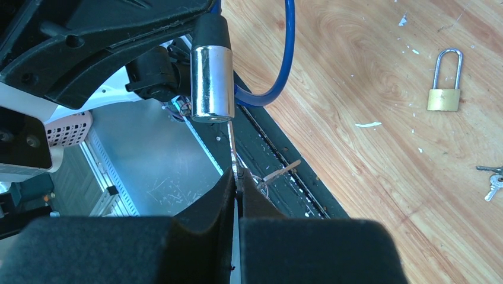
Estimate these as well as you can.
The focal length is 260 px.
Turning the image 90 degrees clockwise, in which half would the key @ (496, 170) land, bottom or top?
Bottom
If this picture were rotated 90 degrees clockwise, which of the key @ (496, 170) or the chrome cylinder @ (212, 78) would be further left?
The key
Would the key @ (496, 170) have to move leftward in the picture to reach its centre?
Yes
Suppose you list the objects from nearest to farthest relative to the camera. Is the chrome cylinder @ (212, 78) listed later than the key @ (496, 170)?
No
